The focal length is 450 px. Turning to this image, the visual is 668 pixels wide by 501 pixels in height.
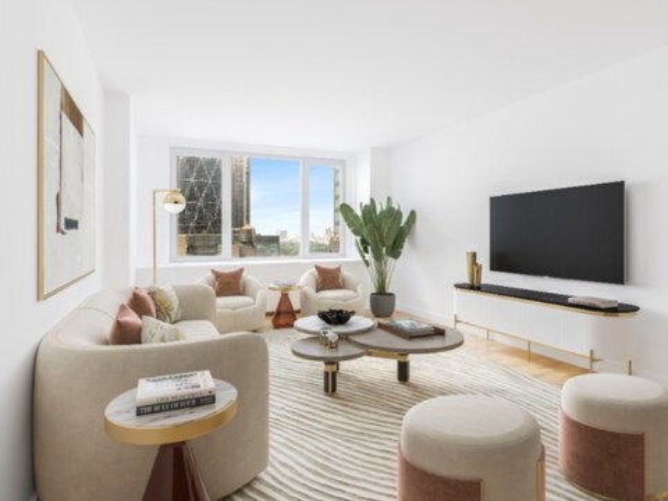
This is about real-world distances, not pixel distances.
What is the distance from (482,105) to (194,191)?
13.9 feet

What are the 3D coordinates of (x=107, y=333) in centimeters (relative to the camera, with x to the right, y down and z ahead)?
(-127, 46, 251)

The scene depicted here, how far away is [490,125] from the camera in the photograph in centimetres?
511

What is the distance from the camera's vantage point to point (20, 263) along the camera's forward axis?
1.81 metres

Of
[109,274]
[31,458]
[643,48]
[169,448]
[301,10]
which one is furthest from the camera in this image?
[109,274]

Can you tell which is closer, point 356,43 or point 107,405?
point 107,405

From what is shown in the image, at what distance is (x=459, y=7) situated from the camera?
2780 mm

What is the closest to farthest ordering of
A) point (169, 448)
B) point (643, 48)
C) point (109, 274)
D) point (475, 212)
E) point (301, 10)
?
point (169, 448)
point (301, 10)
point (643, 48)
point (109, 274)
point (475, 212)

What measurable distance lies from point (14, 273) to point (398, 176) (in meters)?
5.75

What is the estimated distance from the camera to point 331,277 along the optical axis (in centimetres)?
597

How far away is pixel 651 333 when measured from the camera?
350 cm

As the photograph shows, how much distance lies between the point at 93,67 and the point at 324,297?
3.45m

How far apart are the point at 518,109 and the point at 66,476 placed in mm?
4838

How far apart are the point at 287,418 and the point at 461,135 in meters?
4.12

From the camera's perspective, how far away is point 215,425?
4.75ft

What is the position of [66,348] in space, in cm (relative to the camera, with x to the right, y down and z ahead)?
(-109, 40, 182)

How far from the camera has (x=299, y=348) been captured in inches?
126

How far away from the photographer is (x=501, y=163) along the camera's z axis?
4.93 m

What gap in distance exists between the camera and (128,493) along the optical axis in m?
1.80

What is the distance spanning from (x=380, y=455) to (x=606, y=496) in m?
1.05

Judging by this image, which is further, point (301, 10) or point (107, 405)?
point (301, 10)

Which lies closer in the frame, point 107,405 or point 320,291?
point 107,405

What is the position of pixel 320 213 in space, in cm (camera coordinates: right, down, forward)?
(-23, -63, 760)
